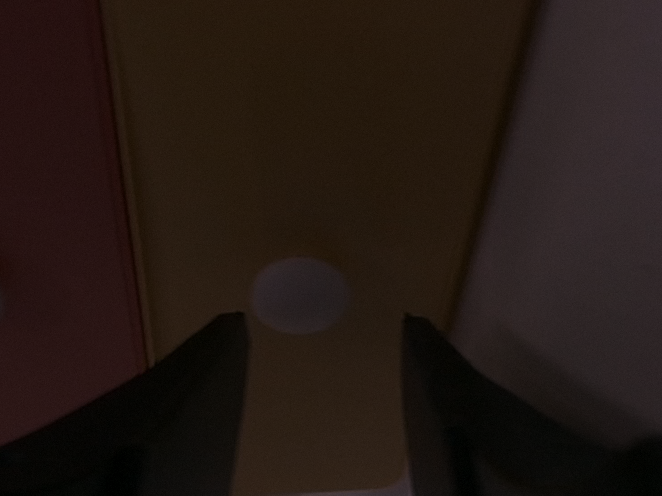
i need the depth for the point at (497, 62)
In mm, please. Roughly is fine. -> 125 millimeters
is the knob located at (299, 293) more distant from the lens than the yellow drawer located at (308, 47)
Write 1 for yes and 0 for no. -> 1
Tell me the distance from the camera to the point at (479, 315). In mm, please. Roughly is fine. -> 156 millimeters
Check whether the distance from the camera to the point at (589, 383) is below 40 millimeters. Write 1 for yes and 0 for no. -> 0
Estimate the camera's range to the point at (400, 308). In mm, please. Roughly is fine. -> 165 millimeters
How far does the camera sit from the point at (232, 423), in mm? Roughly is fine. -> 132 millimeters
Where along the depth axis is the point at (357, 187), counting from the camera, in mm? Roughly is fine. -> 140 millimeters
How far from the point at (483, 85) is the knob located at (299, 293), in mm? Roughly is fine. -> 58 millimeters
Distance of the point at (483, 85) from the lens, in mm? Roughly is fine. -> 128 millimeters
